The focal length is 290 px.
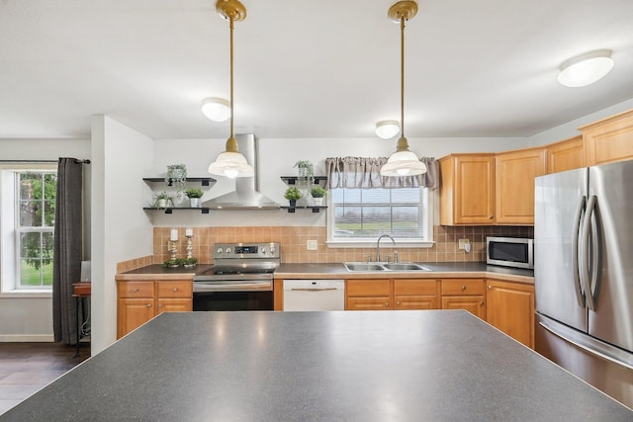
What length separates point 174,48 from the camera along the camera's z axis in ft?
5.37

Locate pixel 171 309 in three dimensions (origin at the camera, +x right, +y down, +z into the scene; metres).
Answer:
(-1.39, 0.95, 2.80)

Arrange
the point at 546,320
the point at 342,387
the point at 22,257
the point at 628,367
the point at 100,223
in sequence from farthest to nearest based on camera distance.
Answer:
1. the point at 22,257
2. the point at 100,223
3. the point at 546,320
4. the point at 628,367
5. the point at 342,387

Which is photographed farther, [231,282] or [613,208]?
[231,282]

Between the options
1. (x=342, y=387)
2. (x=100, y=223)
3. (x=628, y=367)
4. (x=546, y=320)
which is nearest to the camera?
(x=342, y=387)

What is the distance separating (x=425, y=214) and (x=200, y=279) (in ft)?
8.45

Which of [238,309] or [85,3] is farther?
[238,309]

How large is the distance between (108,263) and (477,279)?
348 centimetres

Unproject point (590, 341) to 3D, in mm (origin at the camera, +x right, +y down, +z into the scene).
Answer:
(1734, 825, 1841)

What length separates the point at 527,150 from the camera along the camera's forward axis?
9.33ft

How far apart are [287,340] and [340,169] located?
2.47 metres

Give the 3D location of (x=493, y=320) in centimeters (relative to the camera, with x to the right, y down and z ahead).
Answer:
(165, 103, 272)

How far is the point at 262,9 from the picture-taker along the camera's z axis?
1.34 metres

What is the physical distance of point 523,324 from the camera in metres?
2.55

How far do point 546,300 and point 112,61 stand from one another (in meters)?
3.43

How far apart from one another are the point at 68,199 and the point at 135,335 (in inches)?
112

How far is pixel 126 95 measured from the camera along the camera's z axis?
88.5 inches

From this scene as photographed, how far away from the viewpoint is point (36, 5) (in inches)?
51.6

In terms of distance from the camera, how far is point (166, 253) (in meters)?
3.47

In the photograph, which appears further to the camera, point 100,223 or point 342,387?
point 100,223

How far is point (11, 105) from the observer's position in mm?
2424

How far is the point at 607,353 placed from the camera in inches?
68.5

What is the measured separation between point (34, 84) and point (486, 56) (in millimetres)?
3027
